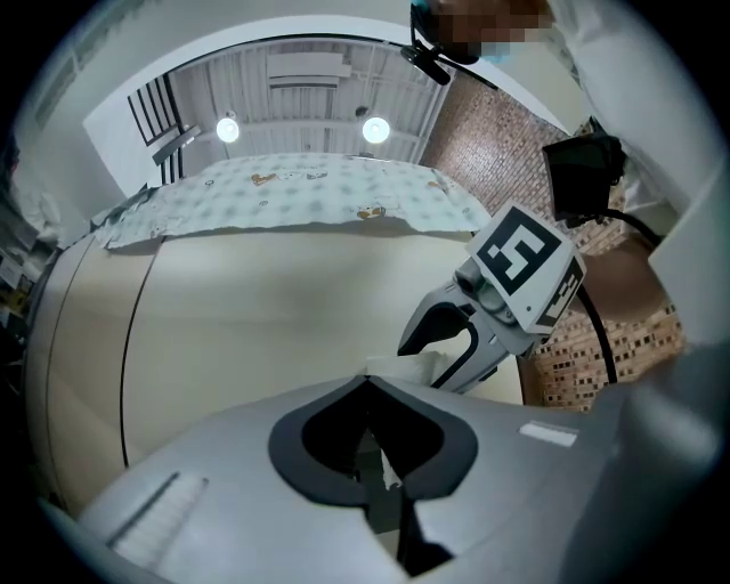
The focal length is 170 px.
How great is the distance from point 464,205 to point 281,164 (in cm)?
61.1

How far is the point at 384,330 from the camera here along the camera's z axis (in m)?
0.28

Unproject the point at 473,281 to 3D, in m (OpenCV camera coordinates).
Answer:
(0.091, -0.007, 0.129)

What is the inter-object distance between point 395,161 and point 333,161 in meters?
0.25

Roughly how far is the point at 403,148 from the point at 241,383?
4.78m

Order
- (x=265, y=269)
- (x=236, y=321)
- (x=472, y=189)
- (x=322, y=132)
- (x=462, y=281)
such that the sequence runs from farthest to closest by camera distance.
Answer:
(x=322, y=132), (x=472, y=189), (x=265, y=269), (x=236, y=321), (x=462, y=281)

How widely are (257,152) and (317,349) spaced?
506.7 centimetres

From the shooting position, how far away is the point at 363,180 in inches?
18.05

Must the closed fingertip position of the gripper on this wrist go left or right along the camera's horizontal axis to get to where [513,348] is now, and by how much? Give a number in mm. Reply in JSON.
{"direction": "right", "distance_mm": 105}

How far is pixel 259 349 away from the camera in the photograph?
9.55 inches

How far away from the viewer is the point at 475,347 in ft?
0.43

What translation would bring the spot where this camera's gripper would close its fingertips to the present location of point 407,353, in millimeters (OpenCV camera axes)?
(48, 28, 99)

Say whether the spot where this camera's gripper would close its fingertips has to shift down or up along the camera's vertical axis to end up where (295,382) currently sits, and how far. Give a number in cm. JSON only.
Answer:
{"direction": "down", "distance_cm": 8.7}

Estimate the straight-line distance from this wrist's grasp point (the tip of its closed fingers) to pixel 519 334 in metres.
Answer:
0.11

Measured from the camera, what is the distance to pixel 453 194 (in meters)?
0.49

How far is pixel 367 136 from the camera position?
3.09 meters

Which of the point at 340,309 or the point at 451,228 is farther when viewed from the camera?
the point at 451,228

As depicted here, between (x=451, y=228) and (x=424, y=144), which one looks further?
(x=424, y=144)

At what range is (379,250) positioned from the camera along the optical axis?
1.172 ft

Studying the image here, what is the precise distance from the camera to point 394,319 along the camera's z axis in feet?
0.97

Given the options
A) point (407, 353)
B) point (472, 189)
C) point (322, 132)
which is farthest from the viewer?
point (322, 132)

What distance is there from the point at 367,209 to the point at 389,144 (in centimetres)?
430.0

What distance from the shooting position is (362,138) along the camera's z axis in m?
3.13

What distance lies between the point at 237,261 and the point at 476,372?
417mm

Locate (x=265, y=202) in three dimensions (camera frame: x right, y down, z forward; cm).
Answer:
(-24.9, -21.9, 37.0)

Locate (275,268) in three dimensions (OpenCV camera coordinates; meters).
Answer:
(-0.170, -0.040, 0.307)

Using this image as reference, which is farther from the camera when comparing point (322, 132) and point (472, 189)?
point (322, 132)
